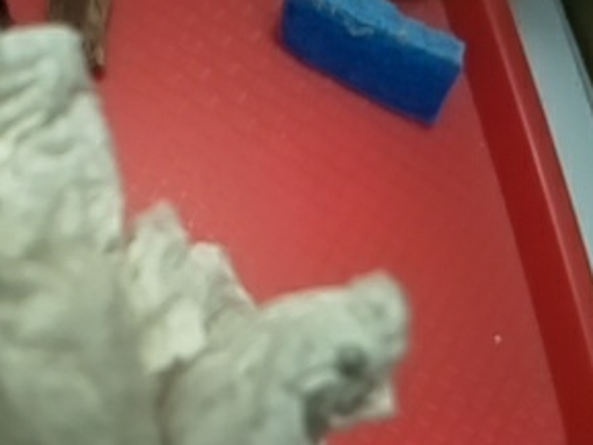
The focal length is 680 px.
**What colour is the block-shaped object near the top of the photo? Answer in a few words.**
Bright blue.

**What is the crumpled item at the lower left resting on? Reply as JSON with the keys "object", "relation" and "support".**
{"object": "crumpled item", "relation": "on", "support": "tray"}

**Work out how far the surface at x=569, y=201 is from the camera's viewpoint. Round it.**
27 centimeters

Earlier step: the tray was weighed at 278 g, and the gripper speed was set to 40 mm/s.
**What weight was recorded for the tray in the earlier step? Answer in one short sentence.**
The tray was weighed at 278 g.

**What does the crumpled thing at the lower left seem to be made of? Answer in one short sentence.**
It seems to be made of fabric.

